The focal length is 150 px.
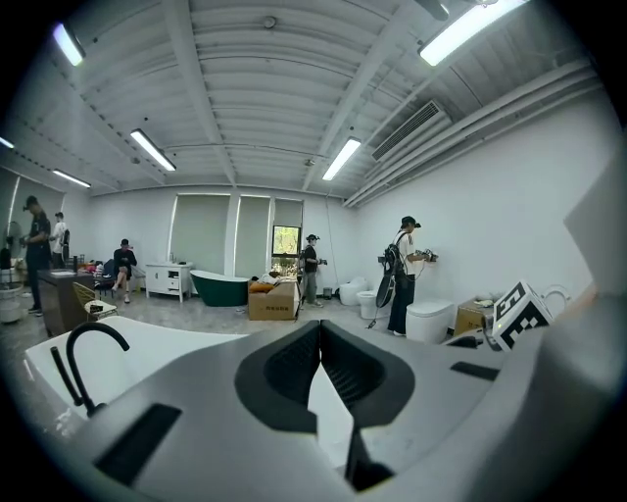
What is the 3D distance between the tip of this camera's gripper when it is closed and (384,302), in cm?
191.2

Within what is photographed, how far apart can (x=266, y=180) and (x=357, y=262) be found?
3.03 metres

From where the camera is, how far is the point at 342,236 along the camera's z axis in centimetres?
383.3

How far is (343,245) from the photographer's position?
3.82 m

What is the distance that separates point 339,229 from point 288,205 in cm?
146.3

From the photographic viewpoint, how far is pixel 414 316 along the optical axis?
1358 millimetres

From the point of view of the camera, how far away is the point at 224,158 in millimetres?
2120

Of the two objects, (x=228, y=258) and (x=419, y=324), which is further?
(x=228, y=258)

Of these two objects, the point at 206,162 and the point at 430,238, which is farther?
the point at 206,162

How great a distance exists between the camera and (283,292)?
7.247 ft

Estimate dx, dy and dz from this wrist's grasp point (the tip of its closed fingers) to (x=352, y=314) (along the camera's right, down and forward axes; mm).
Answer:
(632, 1129, 2431)

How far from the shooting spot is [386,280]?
5.909 ft

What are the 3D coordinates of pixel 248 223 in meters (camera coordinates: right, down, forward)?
(-1.647, -0.640, 3.321)

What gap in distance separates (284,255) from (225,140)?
2.72m

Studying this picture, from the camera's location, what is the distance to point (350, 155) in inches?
76.37

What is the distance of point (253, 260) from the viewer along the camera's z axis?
10.932 feet

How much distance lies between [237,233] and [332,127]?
9.556 ft

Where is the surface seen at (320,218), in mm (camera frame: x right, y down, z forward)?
(95, -817, 3756)

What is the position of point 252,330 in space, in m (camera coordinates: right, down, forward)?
(-0.892, 1.118, 1.789)

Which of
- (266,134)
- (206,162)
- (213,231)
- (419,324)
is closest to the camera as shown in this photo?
(419,324)

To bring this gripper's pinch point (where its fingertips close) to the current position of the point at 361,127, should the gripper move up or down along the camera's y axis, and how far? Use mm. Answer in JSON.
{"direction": "up", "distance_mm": 1766}

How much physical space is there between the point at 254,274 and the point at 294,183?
234.5 centimetres

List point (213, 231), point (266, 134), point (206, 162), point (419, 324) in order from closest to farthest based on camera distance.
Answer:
point (419, 324) < point (266, 134) < point (206, 162) < point (213, 231)

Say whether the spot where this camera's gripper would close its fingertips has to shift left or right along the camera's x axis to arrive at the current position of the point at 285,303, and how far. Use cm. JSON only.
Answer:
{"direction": "left", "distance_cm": 50.1}

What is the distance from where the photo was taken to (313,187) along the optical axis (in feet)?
11.24

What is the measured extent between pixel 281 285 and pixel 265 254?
1449 millimetres

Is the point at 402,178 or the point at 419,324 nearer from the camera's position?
the point at 419,324
